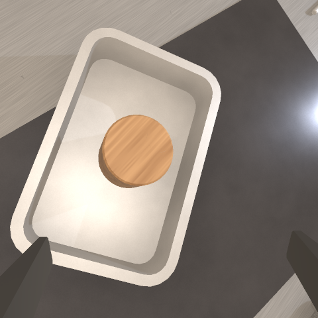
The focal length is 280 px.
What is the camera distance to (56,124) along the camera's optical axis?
0.189 meters

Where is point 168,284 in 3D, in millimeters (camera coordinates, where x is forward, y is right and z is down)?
(232, 7, 104)

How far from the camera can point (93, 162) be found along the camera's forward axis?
0.226 m

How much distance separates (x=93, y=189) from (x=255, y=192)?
5.97 inches

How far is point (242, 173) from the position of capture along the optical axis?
26.5cm

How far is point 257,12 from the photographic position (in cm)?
29.7

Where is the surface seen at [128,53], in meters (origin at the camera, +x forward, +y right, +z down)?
(0.225, -0.024, -0.085)

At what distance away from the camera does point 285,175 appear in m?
0.278

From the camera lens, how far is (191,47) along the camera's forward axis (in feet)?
0.882

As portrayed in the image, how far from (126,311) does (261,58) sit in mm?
270

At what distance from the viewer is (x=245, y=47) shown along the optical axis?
0.939ft

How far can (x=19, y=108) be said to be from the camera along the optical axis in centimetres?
22.1

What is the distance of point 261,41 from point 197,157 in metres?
0.166

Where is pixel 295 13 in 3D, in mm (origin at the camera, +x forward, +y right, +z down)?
(314, 153, -163)

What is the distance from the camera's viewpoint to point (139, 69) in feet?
0.797
